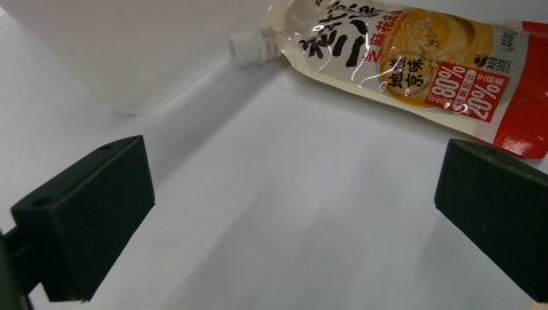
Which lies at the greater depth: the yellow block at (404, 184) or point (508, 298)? I don't see the yellow block anywhere in the frame.
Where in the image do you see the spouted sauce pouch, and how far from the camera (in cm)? (406, 56), 15 centimeters
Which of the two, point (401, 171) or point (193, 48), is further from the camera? point (193, 48)
